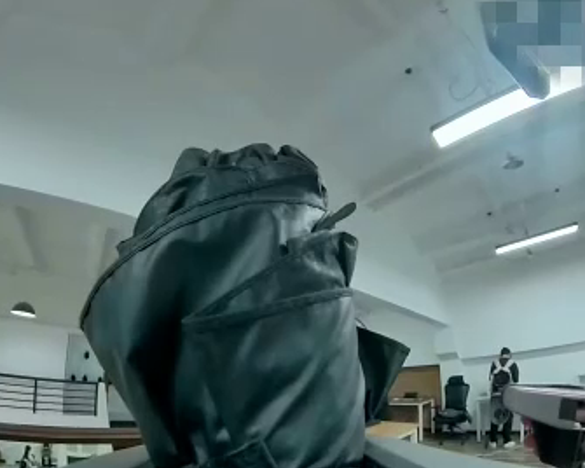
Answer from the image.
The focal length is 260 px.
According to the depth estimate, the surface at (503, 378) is 10.3 ft from the camera.
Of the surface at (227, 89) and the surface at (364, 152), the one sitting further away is the surface at (364, 152).
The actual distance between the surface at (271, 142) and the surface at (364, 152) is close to 3.7 ft.
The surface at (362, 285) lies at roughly 9.3 ft from the camera.
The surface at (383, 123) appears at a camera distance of 9.3 ft.
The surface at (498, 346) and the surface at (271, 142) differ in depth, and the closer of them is the surface at (271, 142).
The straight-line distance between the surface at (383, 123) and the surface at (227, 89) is 5.2 ft.
